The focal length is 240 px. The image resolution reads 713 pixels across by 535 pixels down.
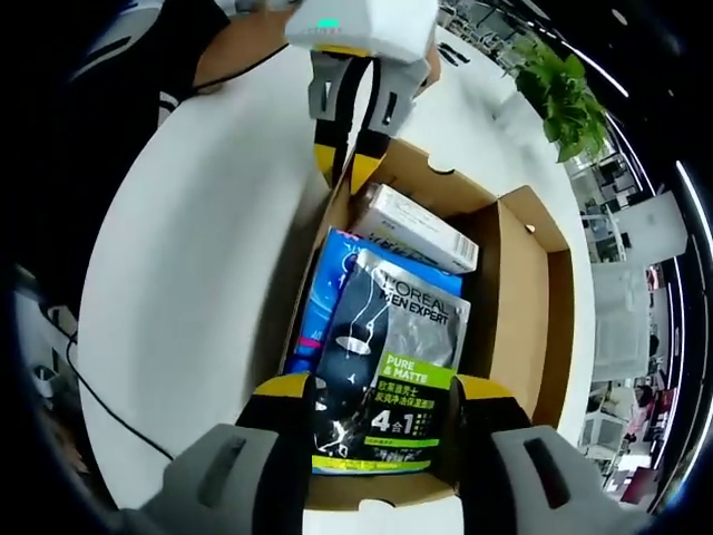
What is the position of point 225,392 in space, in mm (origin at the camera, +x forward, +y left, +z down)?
(159, 131, 108)

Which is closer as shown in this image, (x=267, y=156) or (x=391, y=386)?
(x=391, y=386)

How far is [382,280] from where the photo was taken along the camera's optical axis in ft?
0.569

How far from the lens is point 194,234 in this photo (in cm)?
17.7

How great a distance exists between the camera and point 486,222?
0.739 feet

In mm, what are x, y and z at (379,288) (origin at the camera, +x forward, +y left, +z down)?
(171, -5, 11)

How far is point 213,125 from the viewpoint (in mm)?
201

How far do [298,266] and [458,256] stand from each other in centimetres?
15.0

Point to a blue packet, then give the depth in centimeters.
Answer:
(330, 290), 16.0 centimeters

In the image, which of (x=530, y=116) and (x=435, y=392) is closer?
(x=435, y=392)

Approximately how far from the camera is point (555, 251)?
0.882ft

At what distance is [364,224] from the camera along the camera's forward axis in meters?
0.206

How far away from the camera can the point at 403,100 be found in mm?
131

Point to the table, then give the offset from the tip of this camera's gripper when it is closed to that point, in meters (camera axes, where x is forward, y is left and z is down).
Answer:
(189, 256), offset (0.044, 0.183, -0.070)

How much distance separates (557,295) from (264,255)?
0.363m

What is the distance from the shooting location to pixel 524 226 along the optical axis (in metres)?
0.244

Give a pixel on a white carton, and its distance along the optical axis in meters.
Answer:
(418, 227), 0.197 meters

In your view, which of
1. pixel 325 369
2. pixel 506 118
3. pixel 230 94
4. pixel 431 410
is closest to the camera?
pixel 325 369

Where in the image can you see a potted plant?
(562, 95)

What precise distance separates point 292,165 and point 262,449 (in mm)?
260

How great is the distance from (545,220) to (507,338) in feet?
0.516
